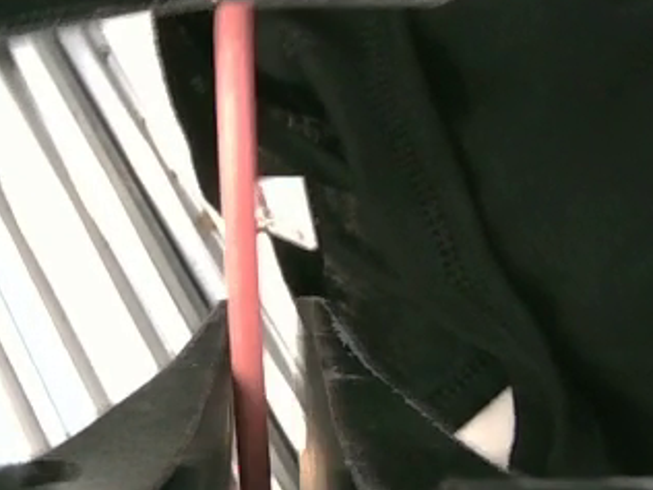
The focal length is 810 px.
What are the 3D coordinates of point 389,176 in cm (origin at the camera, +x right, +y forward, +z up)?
(1.6, 20.5, 1.7)

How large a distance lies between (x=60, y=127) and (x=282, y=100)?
0.14m

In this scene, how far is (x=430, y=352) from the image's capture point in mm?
247

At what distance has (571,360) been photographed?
205mm

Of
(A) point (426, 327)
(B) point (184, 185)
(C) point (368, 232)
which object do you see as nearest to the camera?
(C) point (368, 232)

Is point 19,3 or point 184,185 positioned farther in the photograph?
point 184,185

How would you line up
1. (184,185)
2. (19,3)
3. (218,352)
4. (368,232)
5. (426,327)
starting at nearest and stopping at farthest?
(19,3) < (218,352) < (368,232) < (426,327) < (184,185)

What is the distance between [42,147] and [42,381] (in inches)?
3.54

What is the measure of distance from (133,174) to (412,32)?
5.75 inches

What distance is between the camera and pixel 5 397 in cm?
30.5

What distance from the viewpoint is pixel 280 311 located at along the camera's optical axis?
0.913ft

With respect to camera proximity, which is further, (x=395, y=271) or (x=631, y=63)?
(x=395, y=271)

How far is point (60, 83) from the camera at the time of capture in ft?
1.02

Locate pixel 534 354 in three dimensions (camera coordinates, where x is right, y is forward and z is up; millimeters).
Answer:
(52, 207, -27)

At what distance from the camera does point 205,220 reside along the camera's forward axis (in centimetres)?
29.0

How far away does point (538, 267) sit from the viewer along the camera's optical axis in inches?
7.57

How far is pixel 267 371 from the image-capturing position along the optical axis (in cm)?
28.1

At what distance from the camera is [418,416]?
0.314ft

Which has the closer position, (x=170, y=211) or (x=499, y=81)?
(x=499, y=81)

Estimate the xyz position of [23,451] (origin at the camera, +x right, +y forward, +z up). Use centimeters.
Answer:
(-11.3, 30.1, -7.7)

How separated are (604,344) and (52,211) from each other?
0.679 feet

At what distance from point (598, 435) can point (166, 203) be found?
165 mm

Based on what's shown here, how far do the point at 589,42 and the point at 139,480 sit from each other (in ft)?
0.52
